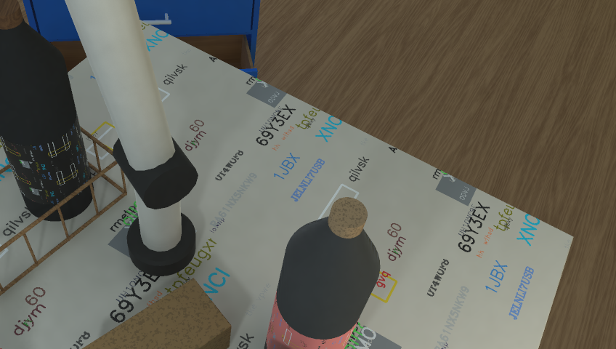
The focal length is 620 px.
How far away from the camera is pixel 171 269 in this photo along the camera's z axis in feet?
2.536

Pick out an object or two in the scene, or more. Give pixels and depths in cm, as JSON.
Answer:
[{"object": "bottle", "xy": [324, 281], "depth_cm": 53.0}]

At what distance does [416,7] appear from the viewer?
2.690 metres

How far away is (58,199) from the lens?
77.5 centimetres

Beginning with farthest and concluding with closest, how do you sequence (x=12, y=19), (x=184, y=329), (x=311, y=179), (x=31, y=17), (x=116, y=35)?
(x=31, y=17) > (x=311, y=179) > (x=184, y=329) > (x=12, y=19) > (x=116, y=35)

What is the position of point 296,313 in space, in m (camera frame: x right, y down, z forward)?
(-0.011, 0.128, 0.576)

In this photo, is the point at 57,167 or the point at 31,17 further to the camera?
the point at 31,17

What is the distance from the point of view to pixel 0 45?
23.80 inches

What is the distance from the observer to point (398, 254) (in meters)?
0.853

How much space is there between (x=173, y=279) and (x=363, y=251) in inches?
13.48

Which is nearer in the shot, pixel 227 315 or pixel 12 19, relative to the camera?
pixel 12 19

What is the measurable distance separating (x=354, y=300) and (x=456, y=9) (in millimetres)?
2410

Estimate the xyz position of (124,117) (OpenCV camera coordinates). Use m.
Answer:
(-0.165, -0.051, 0.558)

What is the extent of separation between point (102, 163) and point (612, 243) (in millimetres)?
1777

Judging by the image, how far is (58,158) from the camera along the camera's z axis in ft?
2.362

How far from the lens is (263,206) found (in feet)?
2.855

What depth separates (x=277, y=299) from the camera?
0.610 metres

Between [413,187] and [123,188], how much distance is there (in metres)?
0.416
